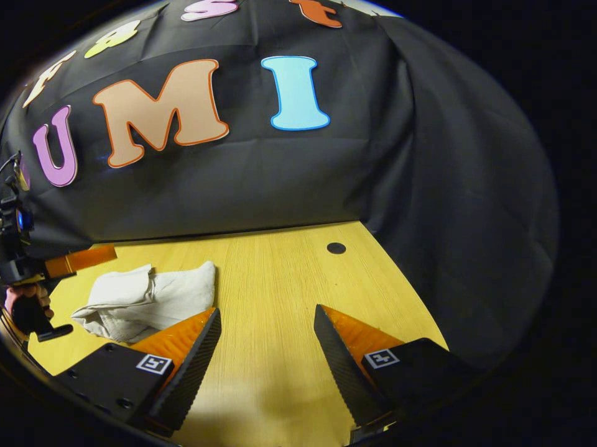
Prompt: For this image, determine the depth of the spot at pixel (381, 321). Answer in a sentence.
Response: I'd estimate 12.9 in.

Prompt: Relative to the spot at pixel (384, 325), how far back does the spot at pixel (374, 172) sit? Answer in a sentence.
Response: That's about 9.9 in.

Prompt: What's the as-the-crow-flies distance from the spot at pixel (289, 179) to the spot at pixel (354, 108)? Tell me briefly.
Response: Roughly 11.6 in in a straight line.

